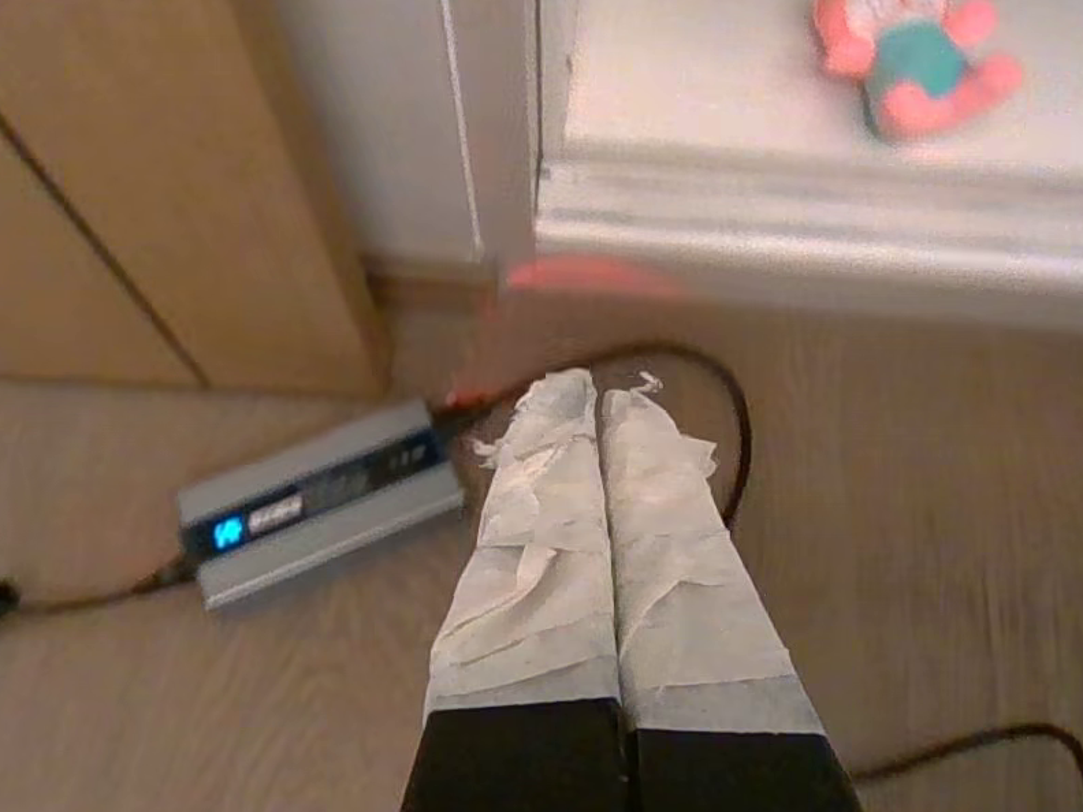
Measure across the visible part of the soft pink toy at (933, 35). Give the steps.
Physical size ≈ 12.6 cm
Endpoints: (846, 76), (993, 9)
Size in pixels = √((993 − 846)² + (76 − 9)²) = 162 px
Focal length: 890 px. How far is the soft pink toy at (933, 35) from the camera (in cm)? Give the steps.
Distance = focal length × physical size / size in pixels = 890 × 12.6 / 162 = 69.2 cm
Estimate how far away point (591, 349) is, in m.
0.782
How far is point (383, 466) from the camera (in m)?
0.698
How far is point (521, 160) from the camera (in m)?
0.658
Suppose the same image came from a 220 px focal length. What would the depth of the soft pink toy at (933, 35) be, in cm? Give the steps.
Distance = focal length × physical size / size in pixels = 220 × 12.6 / 162 = 17.1 cm
